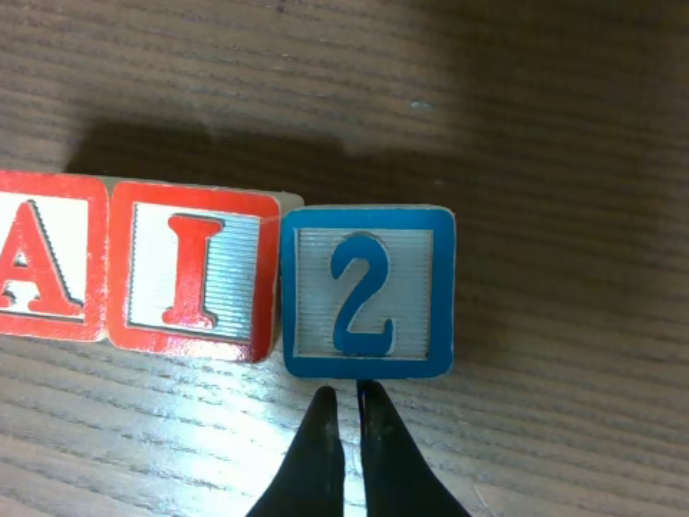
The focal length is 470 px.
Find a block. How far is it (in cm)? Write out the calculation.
Pixel: (25, 216)
Edges: (25, 335), (28, 173)
Size in pixels = sqrt((28 - 25)^2 + (335 - 173)^2) = 162 px
Real size ≈ 2.9 cm
Depth = focal length * real size / size in pixels = 470 * 2.9 / 162 = 8.4 cm
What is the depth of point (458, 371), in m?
0.112
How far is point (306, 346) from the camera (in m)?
0.082
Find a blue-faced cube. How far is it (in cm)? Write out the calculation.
Pixel: (366, 260)
Edges: (368, 206), (368, 378)
Size in pixels = 378 - 206 = 172 px
Real size ≈ 3.0 cm
Depth = focal length * real size / size in pixels = 470 * 3.0 / 172 = 8.2 cm
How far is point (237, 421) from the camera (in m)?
0.117
